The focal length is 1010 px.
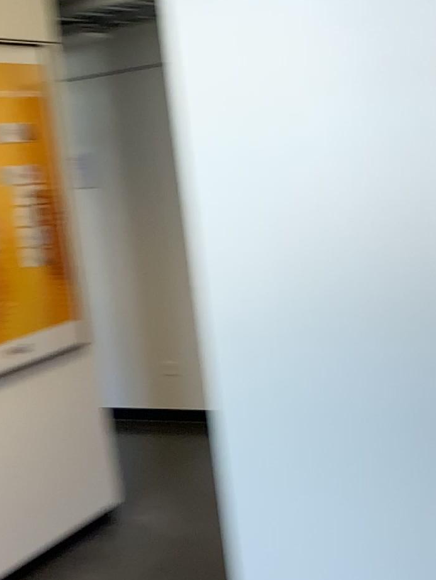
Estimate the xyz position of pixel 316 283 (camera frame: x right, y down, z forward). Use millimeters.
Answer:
(116, -8, 1179)

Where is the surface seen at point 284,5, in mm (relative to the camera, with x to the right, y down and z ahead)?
(75, -324, 1143)

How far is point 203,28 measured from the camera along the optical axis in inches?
46.3

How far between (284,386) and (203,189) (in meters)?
0.26

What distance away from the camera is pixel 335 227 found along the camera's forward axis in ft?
3.78

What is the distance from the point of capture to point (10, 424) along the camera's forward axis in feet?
12.8

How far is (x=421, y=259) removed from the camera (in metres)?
1.11

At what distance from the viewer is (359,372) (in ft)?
3.84

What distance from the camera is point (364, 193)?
113 cm

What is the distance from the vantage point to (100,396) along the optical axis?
4392 mm

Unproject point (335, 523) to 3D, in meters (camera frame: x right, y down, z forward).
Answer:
(0.14, 0.28, 1.22)

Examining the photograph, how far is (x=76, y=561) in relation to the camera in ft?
13.3

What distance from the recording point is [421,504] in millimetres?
1160
